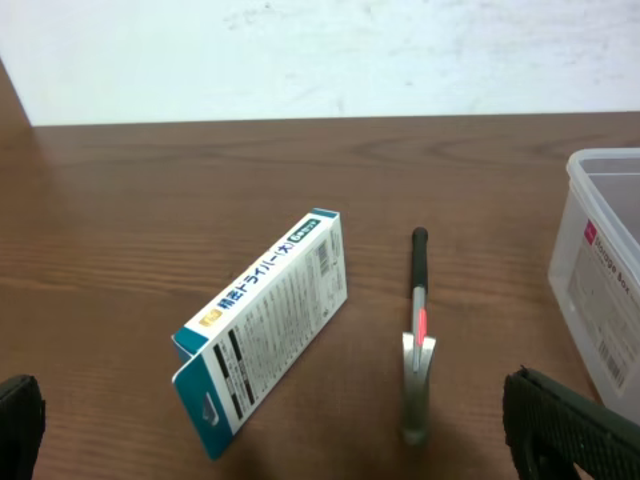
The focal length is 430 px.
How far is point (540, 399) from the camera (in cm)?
8.2
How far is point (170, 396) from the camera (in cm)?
27.7
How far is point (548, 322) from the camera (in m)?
0.296
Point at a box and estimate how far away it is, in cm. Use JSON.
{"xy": [242, 340], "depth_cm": 23.0}
